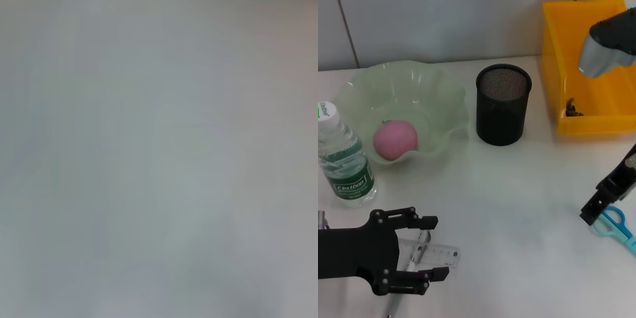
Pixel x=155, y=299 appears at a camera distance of 25cm.
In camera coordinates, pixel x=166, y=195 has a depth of 26cm.
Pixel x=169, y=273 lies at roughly 25cm from the camera.
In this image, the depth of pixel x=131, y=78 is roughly 27cm.
